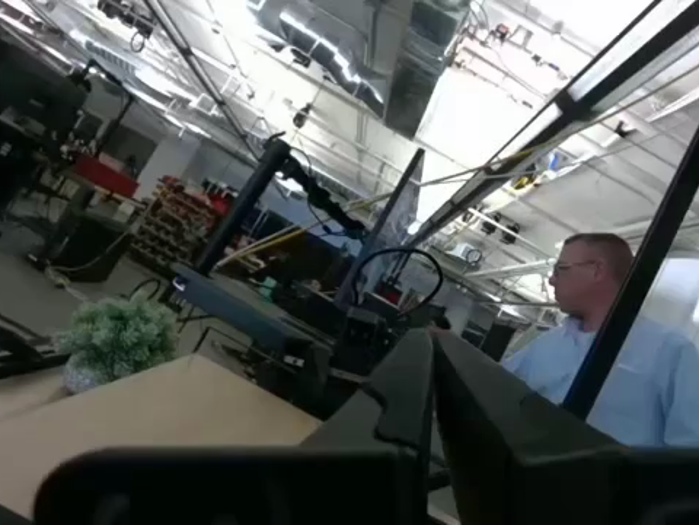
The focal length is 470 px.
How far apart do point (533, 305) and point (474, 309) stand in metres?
0.559

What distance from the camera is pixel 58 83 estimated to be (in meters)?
3.159

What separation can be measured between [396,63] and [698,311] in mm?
2497

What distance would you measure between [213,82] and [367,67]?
70.21 inches

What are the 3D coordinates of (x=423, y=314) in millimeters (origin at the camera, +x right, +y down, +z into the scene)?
(105, 73, 665)

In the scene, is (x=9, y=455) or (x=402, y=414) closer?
(x=402, y=414)

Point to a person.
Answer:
[625, 355]

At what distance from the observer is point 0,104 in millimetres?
3033

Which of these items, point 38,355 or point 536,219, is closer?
point 38,355

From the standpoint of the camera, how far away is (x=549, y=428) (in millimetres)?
59

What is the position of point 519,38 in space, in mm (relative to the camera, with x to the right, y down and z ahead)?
(907, -1195, 2449)

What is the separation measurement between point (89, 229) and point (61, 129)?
25.95 inches

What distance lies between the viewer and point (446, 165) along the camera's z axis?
3.947m

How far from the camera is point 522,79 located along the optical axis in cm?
267.1

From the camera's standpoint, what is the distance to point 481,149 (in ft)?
11.550

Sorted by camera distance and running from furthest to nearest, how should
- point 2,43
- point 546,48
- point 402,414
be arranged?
1. point 2,43
2. point 546,48
3. point 402,414

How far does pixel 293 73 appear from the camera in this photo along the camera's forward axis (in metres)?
3.943

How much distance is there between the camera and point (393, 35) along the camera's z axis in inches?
105.74
